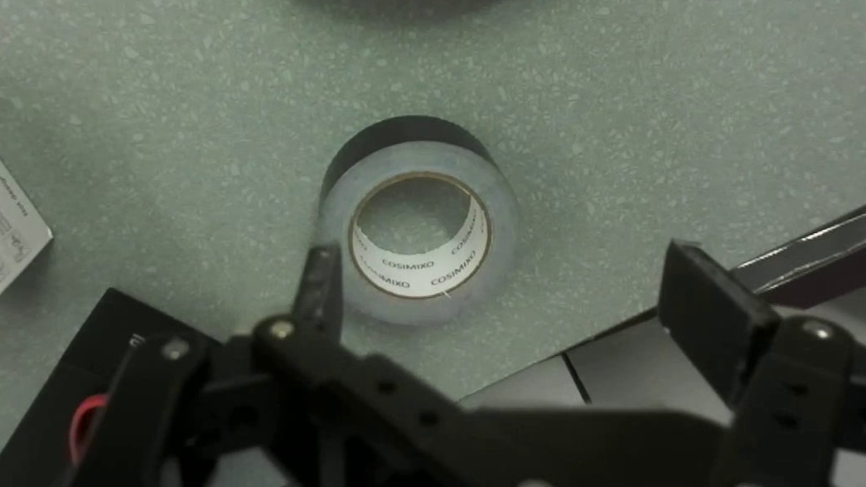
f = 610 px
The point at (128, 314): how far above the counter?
about 1.8 cm
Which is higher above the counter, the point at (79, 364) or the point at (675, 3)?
the point at (79, 364)
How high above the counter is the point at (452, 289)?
about 5.0 cm
